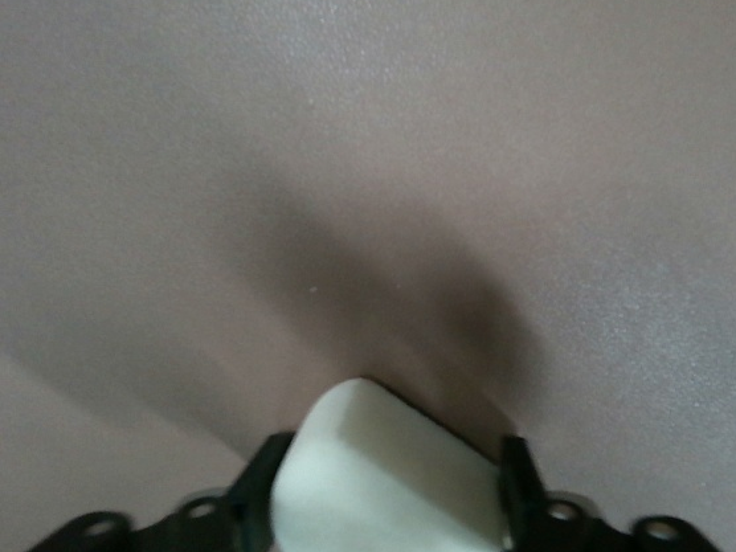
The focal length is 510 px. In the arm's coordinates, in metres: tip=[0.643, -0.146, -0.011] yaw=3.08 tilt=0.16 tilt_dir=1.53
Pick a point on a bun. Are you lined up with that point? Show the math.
Bun: pixel (391, 498)
Where the gripper would land: (395, 478)
Error right in the picture ≈ 0.002 m
Error up in the picture ≈ 0.028 m, ignoring height (the point only appears below the landing spot because of the viewpoint)
Picture right, in the arm's axes = (cos(yaw), sin(yaw)) = (cos(3.08), sin(3.08)) = (-0.998, 0.062)
Picture up, in the arm's axes = (-sin(yaw), cos(yaw)) = (-0.062, -0.998)
Move = error right · picture right + error up · picture up = 0.002 · (-0.998, 0.062) + 0.028 · (-0.062, -0.998) = (-0.004, -0.028) m
Goal = tip + move = (0.643, -0.146) + (-0.004, -0.028) = (0.639, -0.174) m
Distance to move = √((-0.004)² + (-0.028)²) = 0.028 m
Lined up (within 0.02 m)? 0.028 ≥ 0.02, so no
